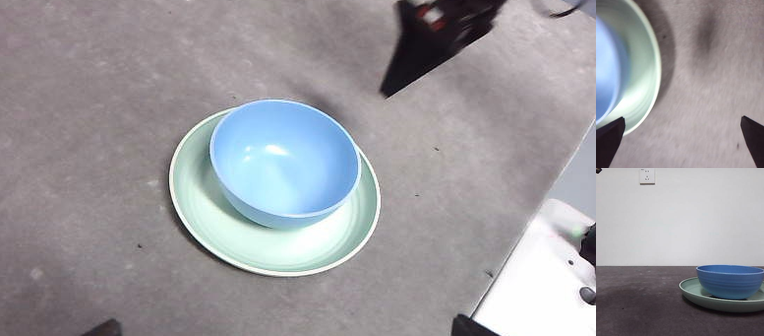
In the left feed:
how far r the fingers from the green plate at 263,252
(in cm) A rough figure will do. 28 centimeters
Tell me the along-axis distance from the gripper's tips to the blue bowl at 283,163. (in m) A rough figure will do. 0.34 meters
